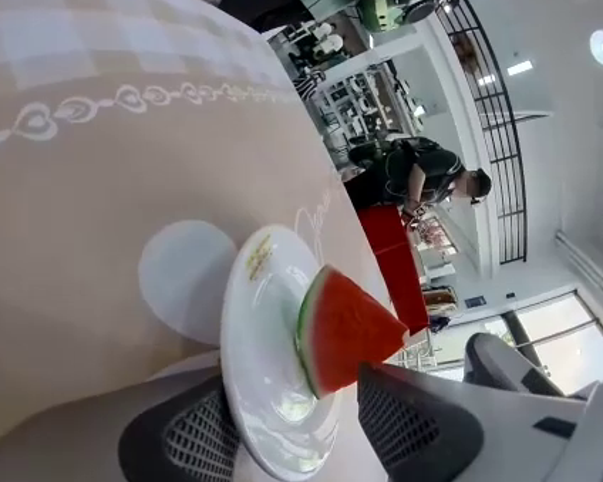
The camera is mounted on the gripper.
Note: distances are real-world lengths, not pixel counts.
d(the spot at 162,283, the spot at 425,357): 4379 millimeters
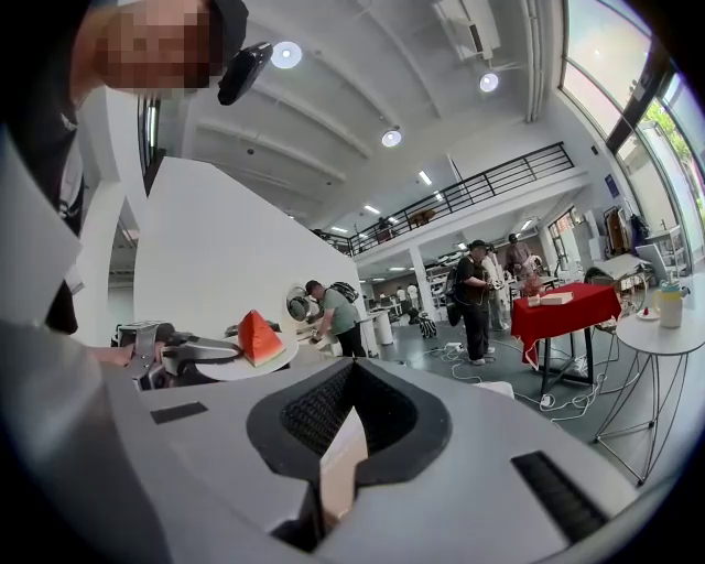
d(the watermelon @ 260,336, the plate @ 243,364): 43 millimeters
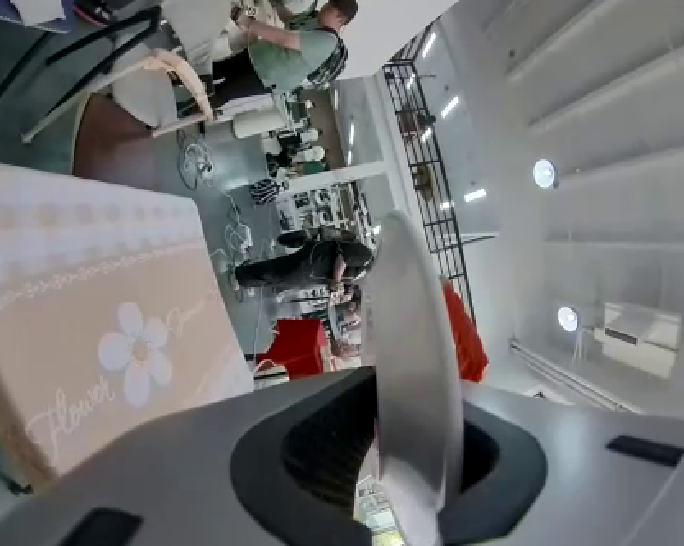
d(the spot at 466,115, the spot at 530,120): 1926 millimeters
